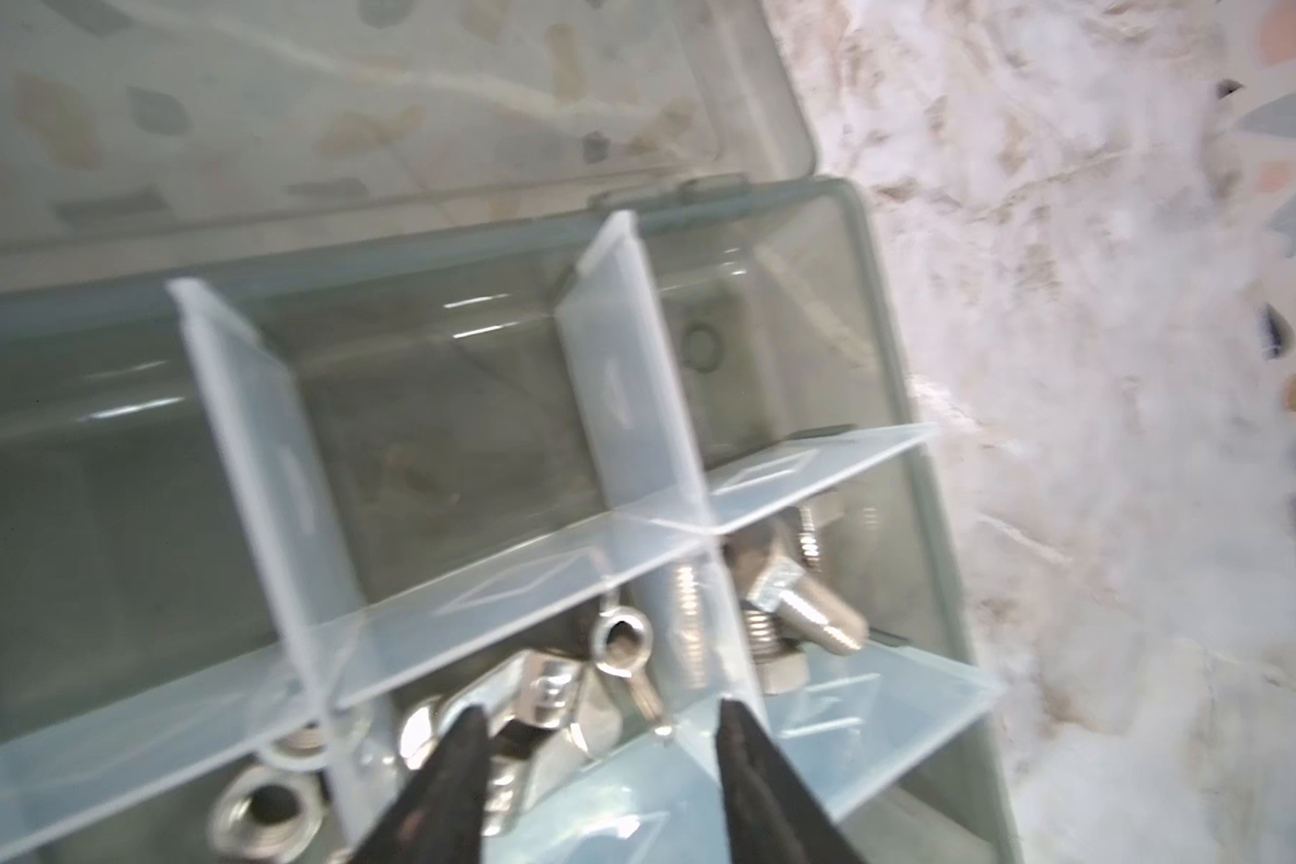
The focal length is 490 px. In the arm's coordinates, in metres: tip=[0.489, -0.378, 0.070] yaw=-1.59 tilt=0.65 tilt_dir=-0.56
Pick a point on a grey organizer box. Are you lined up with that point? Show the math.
Grey organizer box: at (334, 405)
Spot straight below the gripper: (557, 669)
Gap right in the image ≈ -0.054 m
Gap up in the image ≈ 0.063 m
Image right, in the arm's axes = (cos(yaw), sin(yaw)) = (cos(-1.59), sin(-1.59)) = (-0.019, -1.000)
Image up, in the arm's axes = (-sin(yaw), cos(yaw)) = (1.000, -0.019)
Move = gap right × image right + gap up × image up = -0.054 × (-0.019, -1.000) + 0.063 × (1.000, -0.019) = (0.064, 0.053) m
New position = tip + move = (0.489, -0.378) + (0.064, 0.053) = (0.553, -0.325) m
Length of the move = √(0.064² + 0.053²) = 0.083 m
Lined up (within 0.02 m)? 0.083 ≥ 0.02, so no
